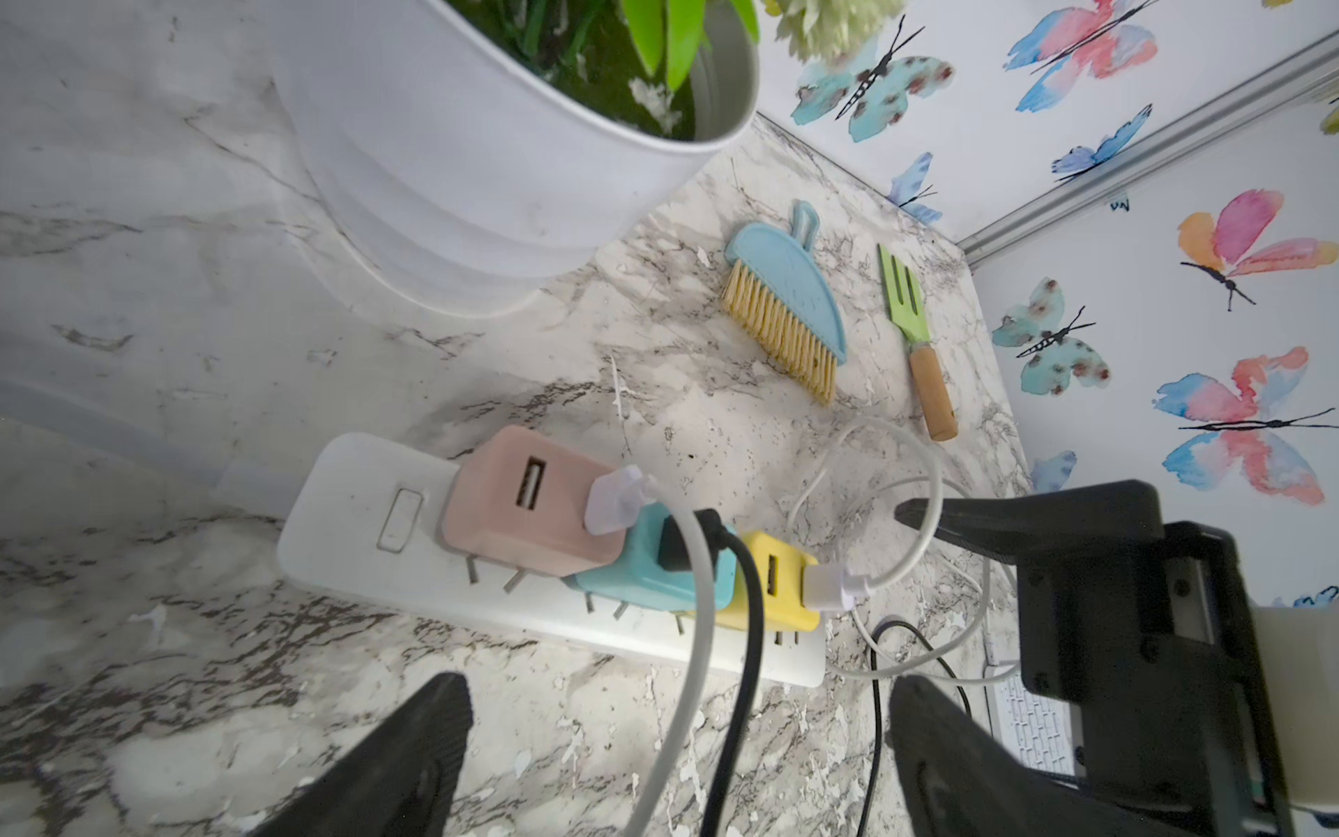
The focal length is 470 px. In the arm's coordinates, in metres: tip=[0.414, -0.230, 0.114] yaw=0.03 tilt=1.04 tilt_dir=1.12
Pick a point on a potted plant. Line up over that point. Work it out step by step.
Potted plant: at (499, 126)
Going straight down, the gripper lands at: (501, 667)
Offset right in the picture ~ -0.054 m
Offset up in the picture ~ 0.099 m
Picture right, in the arm's axes = (cos(yaw), sin(yaw)) = (cos(0.03), sin(0.03)) = (1.000, 0.030)
Picture up, in the arm's axes = (-sin(yaw), cos(yaw)) = (-0.030, 1.000)
Move = offset right * picture right + offset up * picture up = -0.054 * (1.000, 0.030) + 0.099 * (-0.030, 1.000) = (-0.057, 0.097) m
New position = tip + move = (0.414, -0.230) + (-0.057, 0.097) = (0.357, -0.133) m
Distance to move = sqrt((-0.057)**2 + 0.097**2) = 0.113 m
Lined up before the move (within 0.02 m)? 0.113 >= 0.02, so no
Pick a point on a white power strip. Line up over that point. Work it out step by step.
White power strip: at (360, 542)
Going straight down, the gripper lands at: (501, 667)
Offset right in the picture ~ -0.054 m
Offset up in the picture ~ 0.032 m
Picture right, in the arm's axes = (cos(yaw), sin(yaw)) = (cos(0.03), sin(0.03)) = (1.000, 0.030)
Picture up, in the arm's axes = (-sin(yaw), cos(yaw)) = (-0.030, 1.000)
Move = offset right * picture right + offset up * picture up = -0.054 * (1.000, 0.030) + 0.032 * (-0.030, 1.000) = (-0.055, 0.030) m
New position = tip + move = (0.414, -0.230) + (-0.055, 0.030) = (0.359, -0.200) m
Distance to move = sqrt((-0.055)**2 + 0.030**2) = 0.063 m
Lined up before the move (within 0.02 m)? 0.063 >= 0.02, so no
